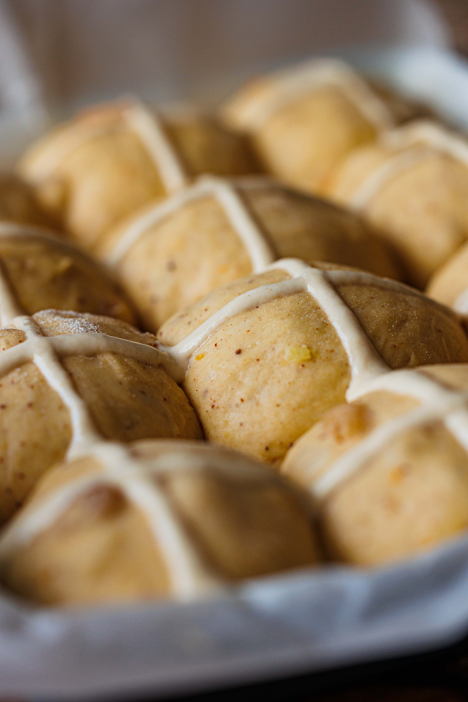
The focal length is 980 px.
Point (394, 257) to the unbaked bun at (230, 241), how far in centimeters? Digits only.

5.2

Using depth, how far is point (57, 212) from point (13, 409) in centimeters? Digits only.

10.7

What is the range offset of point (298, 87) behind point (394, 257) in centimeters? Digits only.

6.2

